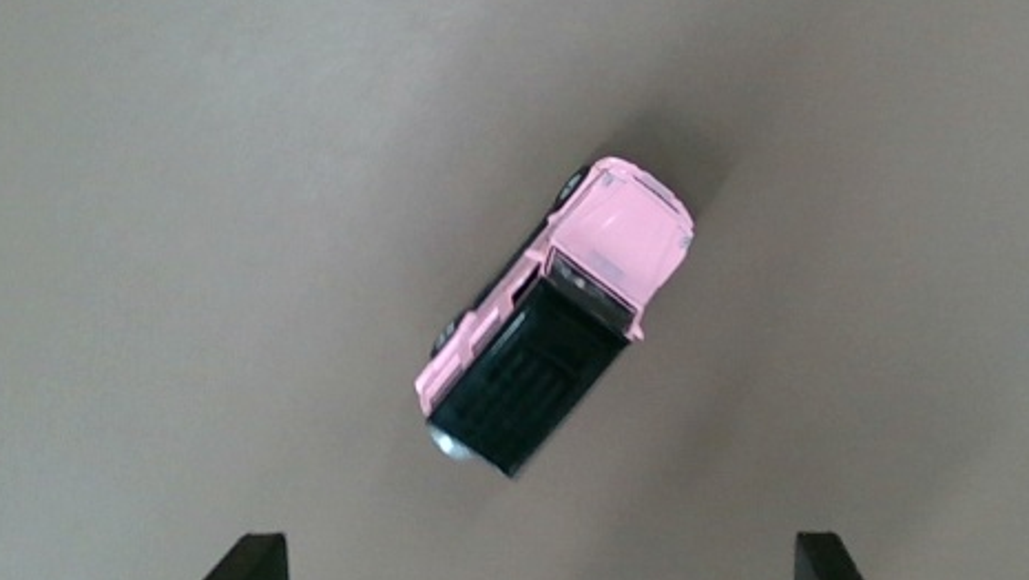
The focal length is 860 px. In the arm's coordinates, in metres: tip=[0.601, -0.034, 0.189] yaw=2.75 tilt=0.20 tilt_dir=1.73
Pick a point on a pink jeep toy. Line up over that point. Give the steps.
Pink jeep toy: at (552, 317)
Spot straight below the gripper: (523, 285)
Offset right in the picture: about 0.011 m
Offset up in the picture: about -0.010 m
Picture right, in the arm's axes = (cos(yaw), sin(yaw)) = (cos(2.75), sin(2.75)) = (-0.924, 0.382)
Picture up, in the arm's axes = (-sin(yaw), cos(yaw)) = (-0.382, -0.924)
Move = offset right * picture right + offset up * picture up = 0.011 * (-0.924, 0.382) + (-0.010) * (-0.382, -0.924) = (-0.006, 0.013) m
Target = tip + move = (0.601, -0.034) + (-0.006, 0.013) = (0.595, -0.021) m
Distance to move = sqrt((-0.006)^2 + 0.013^2) = 0.014 m
Lined up already (within 0.02 m)? 0.014 < 0.02, so yes
